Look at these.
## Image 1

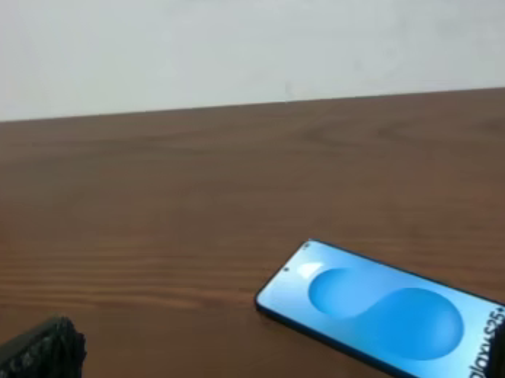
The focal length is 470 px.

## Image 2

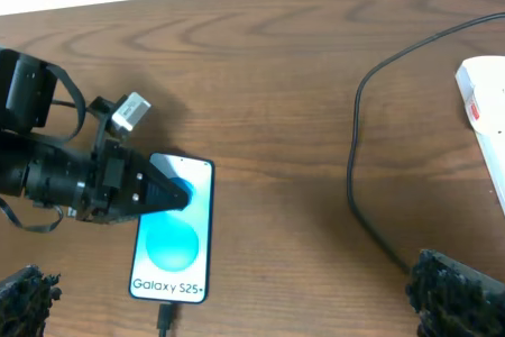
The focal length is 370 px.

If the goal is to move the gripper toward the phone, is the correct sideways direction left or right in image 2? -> left
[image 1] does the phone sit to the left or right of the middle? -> right
